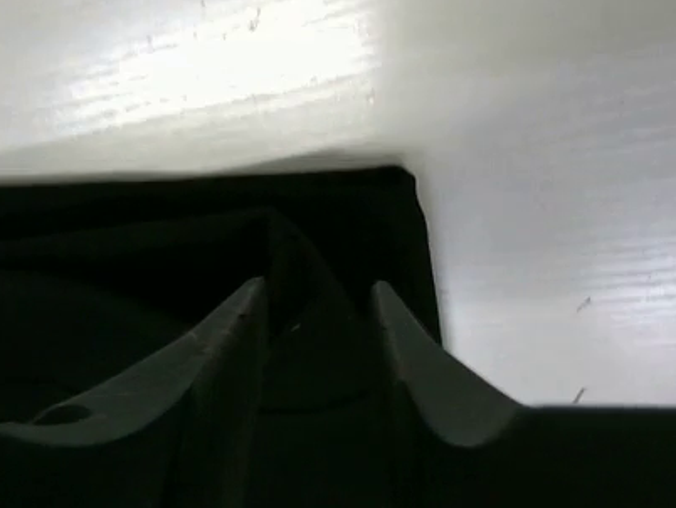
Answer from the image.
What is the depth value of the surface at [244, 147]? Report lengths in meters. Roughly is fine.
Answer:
0.21 m
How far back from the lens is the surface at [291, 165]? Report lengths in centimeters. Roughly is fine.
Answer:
21 cm
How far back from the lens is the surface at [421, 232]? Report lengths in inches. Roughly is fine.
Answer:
8 in
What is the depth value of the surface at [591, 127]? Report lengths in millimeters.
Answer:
194 mm
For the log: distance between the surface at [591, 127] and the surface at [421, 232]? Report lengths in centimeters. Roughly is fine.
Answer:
6 cm
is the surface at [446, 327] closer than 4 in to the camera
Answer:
no
